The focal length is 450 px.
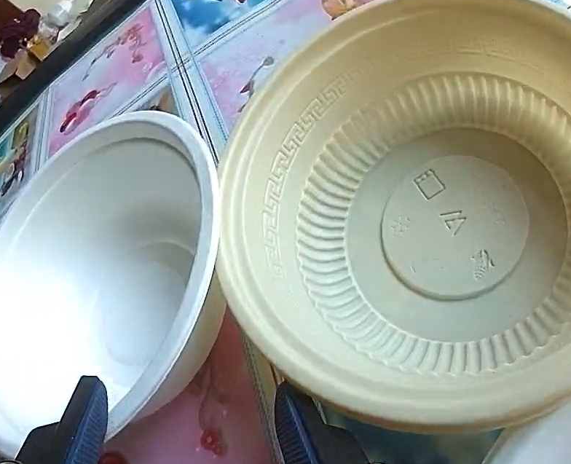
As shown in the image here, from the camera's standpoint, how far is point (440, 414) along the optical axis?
8.7 centimetres

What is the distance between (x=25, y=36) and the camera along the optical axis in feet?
5.669

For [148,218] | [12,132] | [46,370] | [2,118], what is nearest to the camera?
[46,370]

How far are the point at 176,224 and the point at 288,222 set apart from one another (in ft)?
0.252

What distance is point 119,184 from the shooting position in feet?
0.659

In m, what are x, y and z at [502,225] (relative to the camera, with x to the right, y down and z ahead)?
(0.074, -0.004, 0.140)

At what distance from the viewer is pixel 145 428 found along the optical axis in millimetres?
169

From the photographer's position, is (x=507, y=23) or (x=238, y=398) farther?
(x=238, y=398)

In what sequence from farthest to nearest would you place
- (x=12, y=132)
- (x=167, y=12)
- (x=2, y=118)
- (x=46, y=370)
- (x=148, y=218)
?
(x=2, y=118), (x=12, y=132), (x=167, y=12), (x=148, y=218), (x=46, y=370)

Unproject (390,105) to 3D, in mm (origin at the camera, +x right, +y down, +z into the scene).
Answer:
(40, -46, 159)

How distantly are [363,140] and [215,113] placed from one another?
0.110 metres

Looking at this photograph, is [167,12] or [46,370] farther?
[167,12]

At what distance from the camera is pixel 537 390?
81 mm

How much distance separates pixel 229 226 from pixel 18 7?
91.41 inches

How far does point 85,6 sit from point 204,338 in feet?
6.479

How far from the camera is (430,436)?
0.413 ft

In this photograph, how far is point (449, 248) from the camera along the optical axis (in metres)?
0.144

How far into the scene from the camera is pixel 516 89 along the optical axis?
0.138 meters

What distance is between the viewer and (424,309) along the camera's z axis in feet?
0.451

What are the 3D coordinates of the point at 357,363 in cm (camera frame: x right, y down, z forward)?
(2.0, 3.4, 11.3)

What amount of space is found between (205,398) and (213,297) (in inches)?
2.33

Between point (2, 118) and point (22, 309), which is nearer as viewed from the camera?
point (22, 309)

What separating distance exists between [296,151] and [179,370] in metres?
0.081
